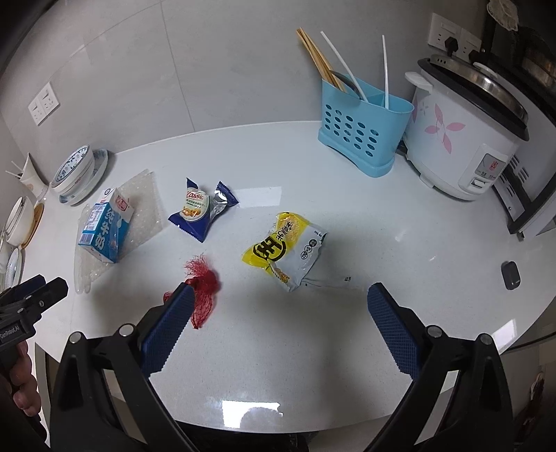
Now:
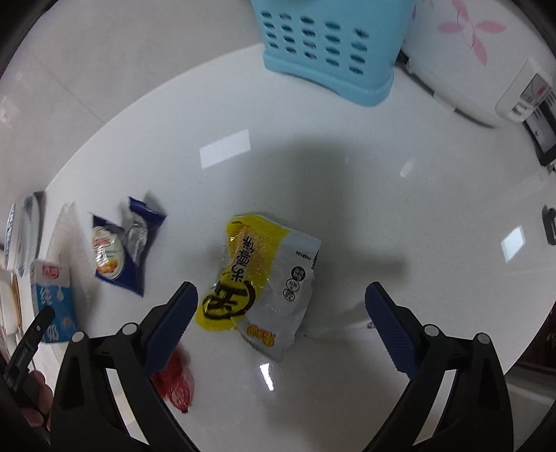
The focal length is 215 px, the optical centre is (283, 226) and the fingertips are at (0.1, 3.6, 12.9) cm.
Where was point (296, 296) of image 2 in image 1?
[308, 256]
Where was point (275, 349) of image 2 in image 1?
[287, 286]
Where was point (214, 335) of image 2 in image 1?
[251, 269]
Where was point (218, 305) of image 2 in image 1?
[263, 249]
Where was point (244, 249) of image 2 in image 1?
[286, 226]
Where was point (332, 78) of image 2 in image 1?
[355, 156]
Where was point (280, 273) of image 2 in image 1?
[302, 243]
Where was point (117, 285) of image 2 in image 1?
[185, 229]
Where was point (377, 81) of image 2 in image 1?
[380, 162]
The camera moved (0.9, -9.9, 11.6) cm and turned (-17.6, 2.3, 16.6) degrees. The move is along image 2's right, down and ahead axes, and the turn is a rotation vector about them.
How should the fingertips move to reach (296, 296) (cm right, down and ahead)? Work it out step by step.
Match in image 1: (308, 256)
Lens distortion: small
Without the rotation = (308, 256) rotated by (17.6, -2.3, -16.6) degrees = (297, 183)
Shift in y = 183 − 296 = -113 px
Pixels from centre = 183 − 226 = -43 px
Depth = (focal length × move down − pixels from centre × move ahead) / shift = (215 × (-9.9) − (-43) × 11.6) / (-113) = (-2128.5 − (-498.8)) / (-113) = -1629.7 / (-113) = 14.4 cm
Right of the camera ≈ 0.9 cm
Down from the camera ≈ 4.9 cm
From the fingertips = (right, down, depth) − fingertips = (0.9, 4.9, 14.4) − (0.1, 3.6, 12.9) = (0.8, 1.3, 1.5) cm
Between the fingers? maybe
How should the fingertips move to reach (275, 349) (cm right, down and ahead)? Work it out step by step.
Match in image 1: (287, 286)
Lens distortion: too large to triangulate
Estimated depth ≈ 14.1 cm
Right of the camera ≈ -0.6 cm
Down from the camera ≈ 9.1 cm
From the fingertips = (right, down, depth) − fingertips = (-0.6, 9.1, 14.1) − (0.1, 3.6, 12.9) = (-0.7, 5.5, 1.2) cm
Between the fingers? no
